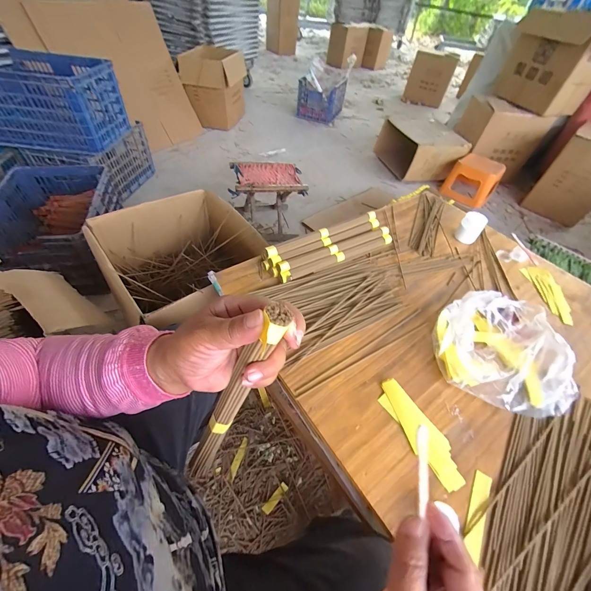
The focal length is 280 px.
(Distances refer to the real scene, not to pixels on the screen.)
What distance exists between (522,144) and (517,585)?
2.188 metres

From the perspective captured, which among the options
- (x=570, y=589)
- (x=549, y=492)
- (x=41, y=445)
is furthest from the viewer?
(x=549, y=492)

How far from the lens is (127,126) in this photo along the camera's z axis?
4.474 ft

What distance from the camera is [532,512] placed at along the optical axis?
0.369 meters

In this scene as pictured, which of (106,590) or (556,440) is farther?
(556,440)

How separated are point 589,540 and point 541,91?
2209 millimetres

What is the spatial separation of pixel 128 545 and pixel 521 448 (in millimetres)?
520

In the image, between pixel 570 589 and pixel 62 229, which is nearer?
pixel 570 589

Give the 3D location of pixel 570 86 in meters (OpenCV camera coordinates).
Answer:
(1.485, -1.128, 1.505)

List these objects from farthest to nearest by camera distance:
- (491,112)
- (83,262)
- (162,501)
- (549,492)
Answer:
(491,112) → (83,262) → (549,492) → (162,501)

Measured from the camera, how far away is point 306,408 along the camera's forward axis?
0.444m

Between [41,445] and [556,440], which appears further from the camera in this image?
[556,440]

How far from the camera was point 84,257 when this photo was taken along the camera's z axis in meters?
0.965

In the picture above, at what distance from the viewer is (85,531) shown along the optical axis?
181mm

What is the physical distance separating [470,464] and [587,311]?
0.506 meters

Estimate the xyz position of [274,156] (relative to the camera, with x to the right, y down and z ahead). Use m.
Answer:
(-0.142, -0.937, 1.885)

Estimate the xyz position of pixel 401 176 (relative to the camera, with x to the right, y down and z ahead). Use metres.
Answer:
(0.694, -0.785, 1.835)

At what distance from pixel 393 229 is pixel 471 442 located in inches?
20.80

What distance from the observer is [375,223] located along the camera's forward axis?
728mm

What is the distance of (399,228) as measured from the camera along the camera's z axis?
30.46 inches

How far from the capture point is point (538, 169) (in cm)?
198.8

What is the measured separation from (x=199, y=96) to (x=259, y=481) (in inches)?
89.28

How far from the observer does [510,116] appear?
1607mm
